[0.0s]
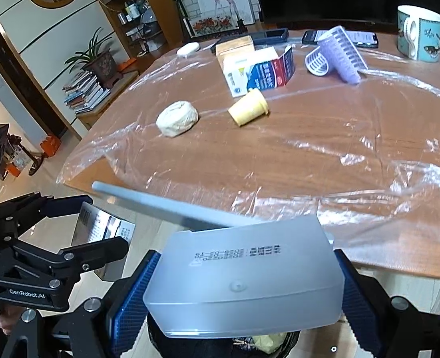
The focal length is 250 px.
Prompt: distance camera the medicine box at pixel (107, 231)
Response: 179 mm.

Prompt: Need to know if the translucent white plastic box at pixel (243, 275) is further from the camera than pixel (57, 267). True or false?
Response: False.

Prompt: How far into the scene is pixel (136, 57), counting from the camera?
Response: 1994 mm.

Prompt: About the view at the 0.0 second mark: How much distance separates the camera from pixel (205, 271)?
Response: 100 mm.

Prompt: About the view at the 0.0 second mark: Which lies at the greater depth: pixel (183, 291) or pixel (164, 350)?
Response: Pixel (164, 350).

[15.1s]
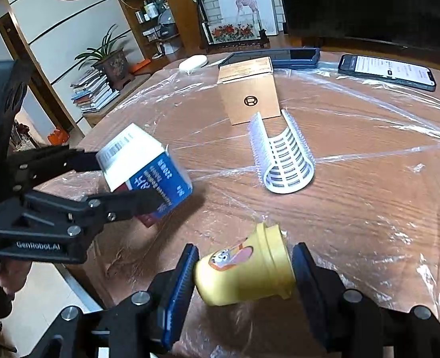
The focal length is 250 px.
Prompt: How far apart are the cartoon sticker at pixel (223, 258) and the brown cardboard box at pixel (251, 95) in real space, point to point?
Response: 187 mm.

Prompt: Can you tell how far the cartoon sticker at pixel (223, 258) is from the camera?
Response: 103 mm.

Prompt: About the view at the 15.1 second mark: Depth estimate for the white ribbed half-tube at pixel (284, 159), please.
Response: 208 mm.

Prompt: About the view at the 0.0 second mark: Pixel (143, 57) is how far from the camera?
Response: 1913 mm.

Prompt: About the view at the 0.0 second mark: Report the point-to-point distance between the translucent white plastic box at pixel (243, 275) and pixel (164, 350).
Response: 295 mm.

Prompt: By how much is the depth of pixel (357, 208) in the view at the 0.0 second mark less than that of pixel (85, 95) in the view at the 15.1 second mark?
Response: 1255 mm.

